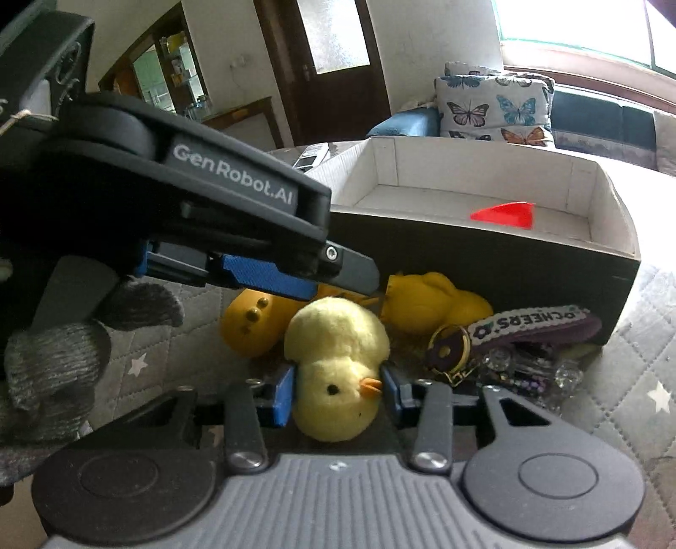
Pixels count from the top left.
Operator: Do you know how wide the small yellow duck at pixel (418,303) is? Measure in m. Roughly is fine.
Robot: About 0.03 m
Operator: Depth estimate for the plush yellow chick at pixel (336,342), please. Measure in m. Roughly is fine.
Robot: About 0.13 m
